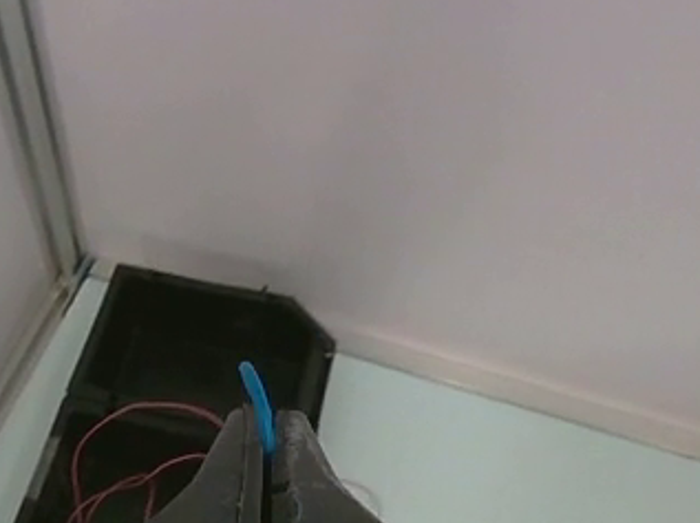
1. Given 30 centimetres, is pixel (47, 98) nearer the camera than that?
No
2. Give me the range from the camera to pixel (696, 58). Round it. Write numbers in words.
Forty-seven centimetres
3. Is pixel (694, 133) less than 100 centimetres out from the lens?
Yes
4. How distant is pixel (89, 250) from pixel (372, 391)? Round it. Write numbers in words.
Twenty-nine centimetres
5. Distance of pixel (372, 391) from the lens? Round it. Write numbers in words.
Seventy-one centimetres
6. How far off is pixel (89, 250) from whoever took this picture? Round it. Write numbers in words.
Seventy-seven centimetres
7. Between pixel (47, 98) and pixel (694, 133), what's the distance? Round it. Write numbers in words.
Forty-three centimetres
